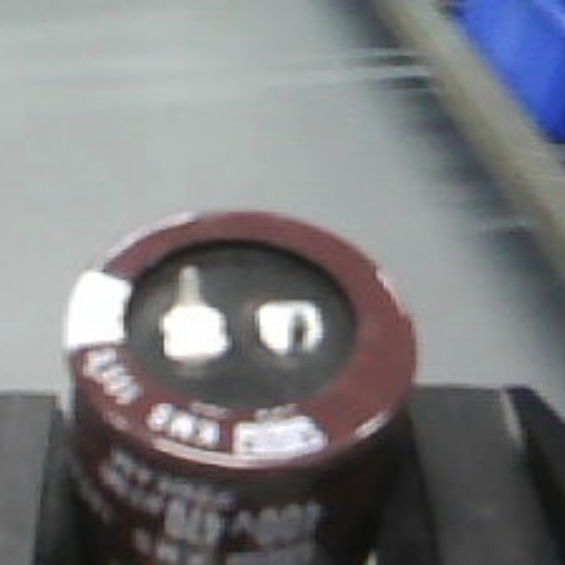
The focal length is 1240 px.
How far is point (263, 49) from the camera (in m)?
2.420
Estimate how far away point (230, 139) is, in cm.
212.5
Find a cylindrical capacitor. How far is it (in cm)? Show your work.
Position in the image: (233, 462)
Opposite edges: (69, 467), (404, 467)
Span in the image = 404 - 69 = 335 px
Real span ~ 3.1 cm
Distance from the camera = focal length * real span / span in the image = 1240 * 3.1 / 335 = 11.5 cm
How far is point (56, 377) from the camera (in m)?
1.610
